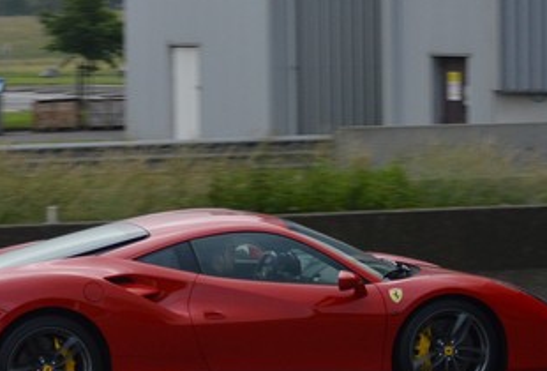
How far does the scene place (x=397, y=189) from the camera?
51.8 ft

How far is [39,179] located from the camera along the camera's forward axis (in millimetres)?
15884

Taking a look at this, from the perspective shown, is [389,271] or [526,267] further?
[526,267]

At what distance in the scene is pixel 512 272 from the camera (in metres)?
15.0

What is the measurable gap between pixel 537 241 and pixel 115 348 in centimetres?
592

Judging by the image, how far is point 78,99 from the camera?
55.7 metres

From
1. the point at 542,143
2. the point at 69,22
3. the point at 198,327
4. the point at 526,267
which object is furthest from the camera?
the point at 69,22

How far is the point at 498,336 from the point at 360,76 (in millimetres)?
23077

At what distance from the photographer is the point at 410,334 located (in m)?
10.5

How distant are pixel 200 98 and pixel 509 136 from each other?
56.9ft

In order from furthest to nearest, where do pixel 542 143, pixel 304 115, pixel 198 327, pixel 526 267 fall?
pixel 304 115, pixel 542 143, pixel 526 267, pixel 198 327

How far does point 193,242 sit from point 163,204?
5422 mm

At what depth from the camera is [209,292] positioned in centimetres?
1027

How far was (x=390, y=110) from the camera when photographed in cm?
3032

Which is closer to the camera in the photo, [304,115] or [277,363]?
[277,363]

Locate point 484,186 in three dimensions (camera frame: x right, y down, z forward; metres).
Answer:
(1.94, 0.01, 16.17)

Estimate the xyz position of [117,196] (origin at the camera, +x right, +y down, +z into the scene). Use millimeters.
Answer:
(-1403, 103, 15752)

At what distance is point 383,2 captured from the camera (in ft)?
98.8

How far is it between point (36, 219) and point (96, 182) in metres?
0.81

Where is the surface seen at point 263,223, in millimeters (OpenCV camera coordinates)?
(-59, 230, 10624)

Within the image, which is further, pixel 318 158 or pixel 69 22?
pixel 69 22

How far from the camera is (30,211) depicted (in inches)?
608

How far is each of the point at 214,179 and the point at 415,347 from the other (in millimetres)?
5626
